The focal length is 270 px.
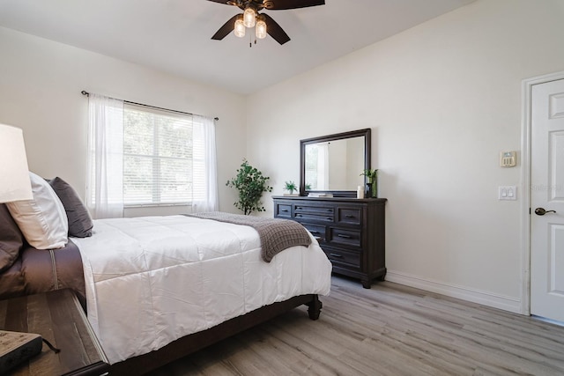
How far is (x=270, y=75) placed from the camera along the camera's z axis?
436 centimetres

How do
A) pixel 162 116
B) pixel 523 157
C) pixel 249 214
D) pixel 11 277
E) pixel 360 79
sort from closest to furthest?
pixel 11 277 → pixel 523 157 → pixel 360 79 → pixel 162 116 → pixel 249 214

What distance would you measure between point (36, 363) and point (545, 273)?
326 centimetres

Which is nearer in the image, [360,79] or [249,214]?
[360,79]

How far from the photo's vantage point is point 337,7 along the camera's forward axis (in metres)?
2.69

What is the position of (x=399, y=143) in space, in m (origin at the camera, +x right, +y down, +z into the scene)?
(1.40, -0.53, 3.19)

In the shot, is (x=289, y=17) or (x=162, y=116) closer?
(x=289, y=17)

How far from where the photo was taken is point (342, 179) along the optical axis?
146 inches

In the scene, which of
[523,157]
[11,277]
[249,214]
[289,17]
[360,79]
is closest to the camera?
[11,277]

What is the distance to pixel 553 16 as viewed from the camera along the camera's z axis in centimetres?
226

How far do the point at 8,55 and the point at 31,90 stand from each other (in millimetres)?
410

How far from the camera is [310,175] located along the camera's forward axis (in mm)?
4156

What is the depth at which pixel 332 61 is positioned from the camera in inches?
151

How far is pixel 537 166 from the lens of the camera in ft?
7.61

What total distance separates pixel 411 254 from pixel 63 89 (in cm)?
473

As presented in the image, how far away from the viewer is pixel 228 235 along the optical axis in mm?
1838

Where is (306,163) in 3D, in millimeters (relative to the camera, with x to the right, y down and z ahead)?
(381, -388, 4230)

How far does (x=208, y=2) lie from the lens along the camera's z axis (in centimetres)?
261

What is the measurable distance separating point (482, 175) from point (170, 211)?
409 centimetres

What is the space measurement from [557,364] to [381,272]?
1610mm

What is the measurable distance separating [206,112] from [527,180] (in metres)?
4.38

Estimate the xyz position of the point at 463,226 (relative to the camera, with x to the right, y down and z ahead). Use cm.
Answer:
(183, 39, 272)
